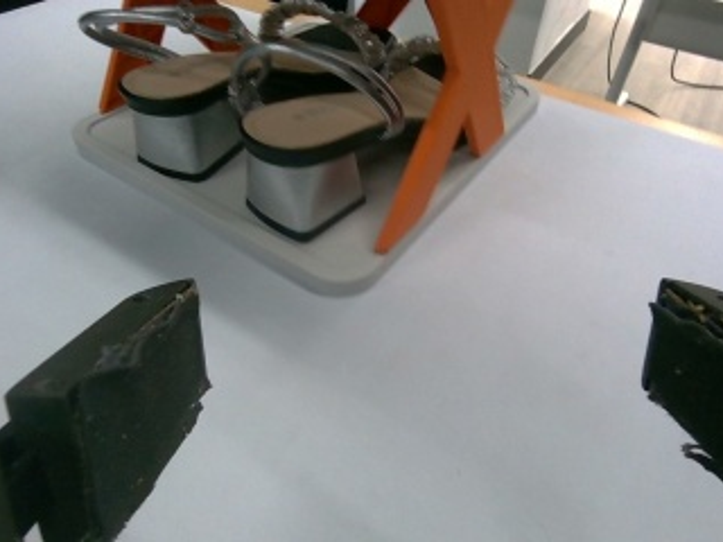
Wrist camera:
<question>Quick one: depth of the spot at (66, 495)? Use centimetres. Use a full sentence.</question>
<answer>The picture puts the spot at (66, 495) at a depth of 6.2 centimetres.</answer>
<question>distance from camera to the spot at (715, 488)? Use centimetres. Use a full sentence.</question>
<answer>The spot at (715, 488) has a depth from the camera of 18.1 centimetres.</answer>
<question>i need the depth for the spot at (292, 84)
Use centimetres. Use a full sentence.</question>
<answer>Seen from the camera, the spot at (292, 84) lies at a depth of 31.6 centimetres.</answer>
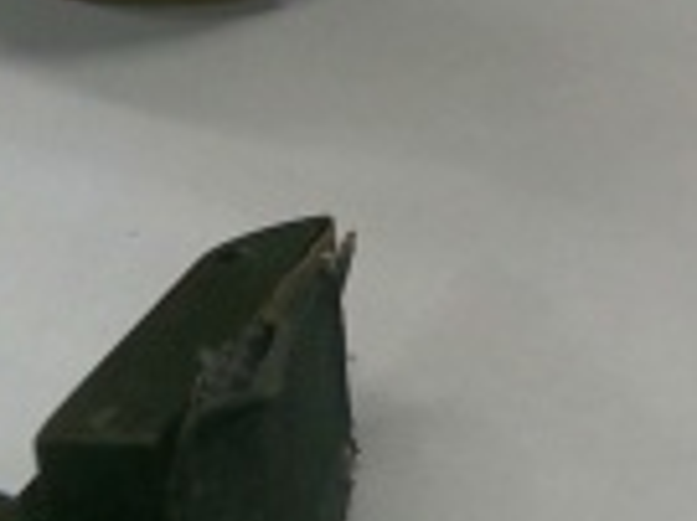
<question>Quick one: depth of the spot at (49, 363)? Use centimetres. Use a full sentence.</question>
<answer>The picture puts the spot at (49, 363) at a depth of 12.0 centimetres.</answer>
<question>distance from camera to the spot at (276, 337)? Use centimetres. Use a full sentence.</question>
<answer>The spot at (276, 337) has a depth from the camera of 7.7 centimetres.</answer>
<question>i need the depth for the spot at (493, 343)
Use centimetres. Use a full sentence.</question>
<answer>Seen from the camera, the spot at (493, 343) lies at a depth of 11.1 centimetres.</answer>
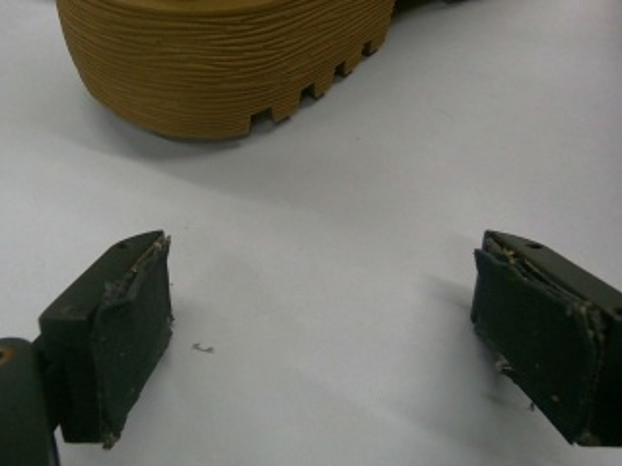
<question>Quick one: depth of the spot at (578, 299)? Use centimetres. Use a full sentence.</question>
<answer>The picture puts the spot at (578, 299) at a depth of 6.6 centimetres.</answer>
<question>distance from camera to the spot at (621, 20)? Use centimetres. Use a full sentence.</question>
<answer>The spot at (621, 20) has a depth from the camera of 18.4 centimetres.</answer>
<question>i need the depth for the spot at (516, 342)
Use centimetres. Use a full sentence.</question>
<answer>Seen from the camera, the spot at (516, 342) lies at a depth of 7.8 centimetres.</answer>
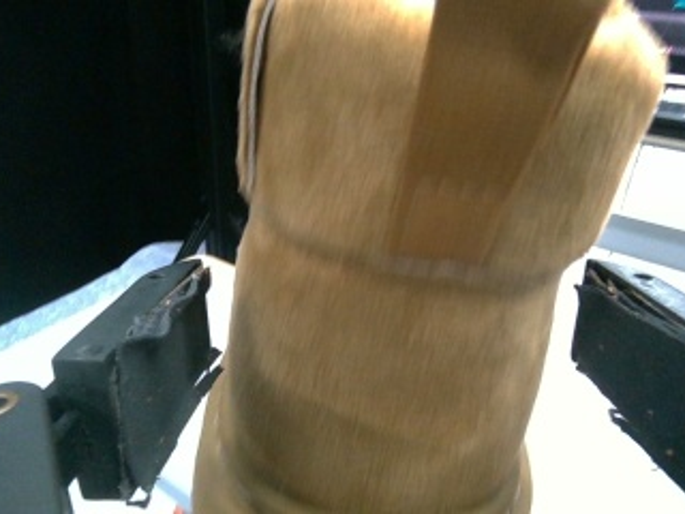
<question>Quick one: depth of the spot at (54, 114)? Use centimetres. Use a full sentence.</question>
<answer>The picture puts the spot at (54, 114) at a depth of 110.9 centimetres.</answer>
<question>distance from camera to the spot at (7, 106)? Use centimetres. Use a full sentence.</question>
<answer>The spot at (7, 106) has a depth from the camera of 100.1 centimetres.</answer>
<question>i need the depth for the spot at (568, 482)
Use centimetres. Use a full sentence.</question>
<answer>Seen from the camera, the spot at (568, 482) lies at a depth of 33.5 centimetres.</answer>
